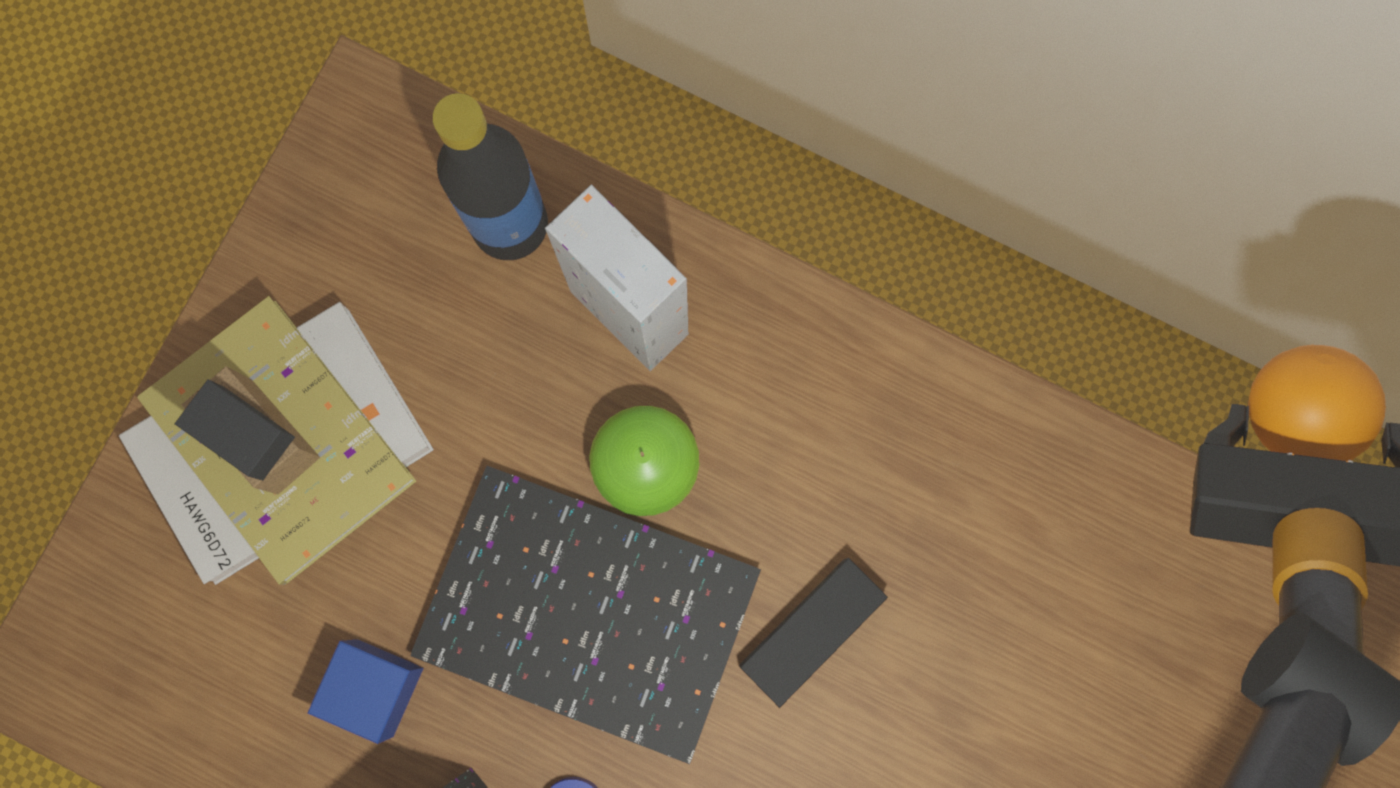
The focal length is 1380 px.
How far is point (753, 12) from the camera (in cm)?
150.4
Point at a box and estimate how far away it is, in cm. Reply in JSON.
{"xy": [621, 277], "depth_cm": 87.0}
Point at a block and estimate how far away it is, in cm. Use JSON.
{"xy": [813, 632], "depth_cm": 97.8}
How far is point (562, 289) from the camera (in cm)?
105.5
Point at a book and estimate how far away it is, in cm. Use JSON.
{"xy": [587, 614], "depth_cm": 99.8}
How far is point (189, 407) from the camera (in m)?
0.91
